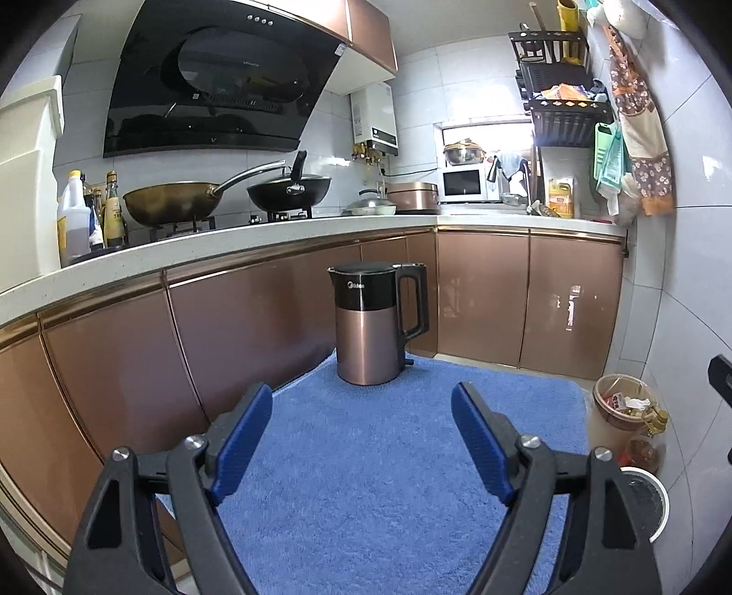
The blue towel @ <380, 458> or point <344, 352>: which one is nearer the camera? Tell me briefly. the blue towel @ <380, 458>
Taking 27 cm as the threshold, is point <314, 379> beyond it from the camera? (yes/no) Yes
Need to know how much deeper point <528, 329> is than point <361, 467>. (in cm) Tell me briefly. By about 77.1 cm.
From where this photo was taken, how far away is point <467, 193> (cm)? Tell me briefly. Roughly 158.2 cm.
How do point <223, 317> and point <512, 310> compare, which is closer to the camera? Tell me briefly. point <223, 317>
